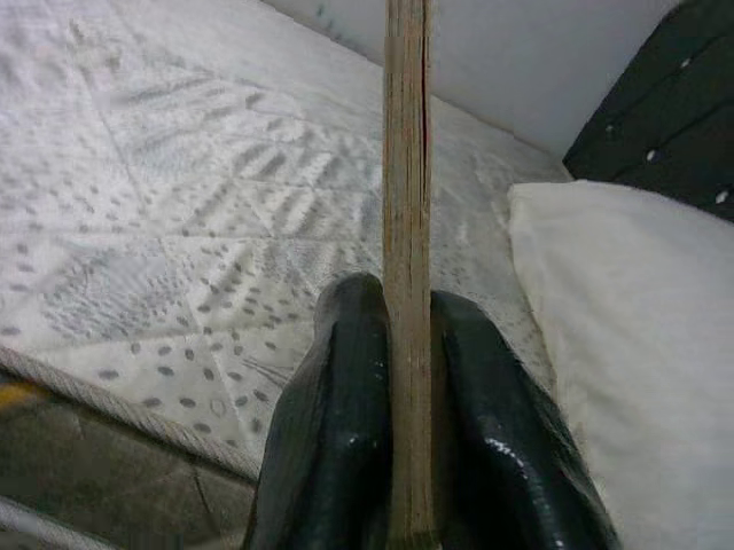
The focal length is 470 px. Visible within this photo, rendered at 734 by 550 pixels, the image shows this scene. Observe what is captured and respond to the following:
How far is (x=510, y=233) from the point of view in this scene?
2.192 ft

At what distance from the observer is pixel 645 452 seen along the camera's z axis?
29.6cm

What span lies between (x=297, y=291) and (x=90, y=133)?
0.25 meters

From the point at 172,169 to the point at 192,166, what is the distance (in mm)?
22

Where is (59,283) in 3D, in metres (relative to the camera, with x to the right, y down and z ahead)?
(-0.189, 0.006, 0.282)

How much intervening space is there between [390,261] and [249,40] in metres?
1.01

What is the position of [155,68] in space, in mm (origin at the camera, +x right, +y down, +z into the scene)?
(-283, -271, 612)

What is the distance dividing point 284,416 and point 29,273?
0.949ft

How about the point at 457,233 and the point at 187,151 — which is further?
the point at 457,233

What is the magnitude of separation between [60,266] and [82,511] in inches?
5.71

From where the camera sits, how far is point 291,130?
2.136 ft

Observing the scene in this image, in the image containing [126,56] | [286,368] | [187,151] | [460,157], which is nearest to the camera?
[286,368]

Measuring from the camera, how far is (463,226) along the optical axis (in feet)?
2.16

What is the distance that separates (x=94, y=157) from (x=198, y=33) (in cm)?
54.2

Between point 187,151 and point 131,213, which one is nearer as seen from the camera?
point 131,213

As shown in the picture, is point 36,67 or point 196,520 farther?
point 36,67

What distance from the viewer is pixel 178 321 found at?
0.979 ft

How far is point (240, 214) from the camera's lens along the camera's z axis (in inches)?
16.79

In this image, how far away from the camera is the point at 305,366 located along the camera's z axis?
0.07 meters

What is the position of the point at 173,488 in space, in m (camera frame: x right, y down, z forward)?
(-0.102, 0.112, 0.240)

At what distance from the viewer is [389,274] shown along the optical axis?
0.08 m

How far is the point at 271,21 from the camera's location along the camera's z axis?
1.22 meters

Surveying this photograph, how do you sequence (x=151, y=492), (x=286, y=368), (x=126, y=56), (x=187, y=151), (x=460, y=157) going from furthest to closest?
(x=460, y=157) → (x=126, y=56) → (x=187, y=151) → (x=286, y=368) → (x=151, y=492)
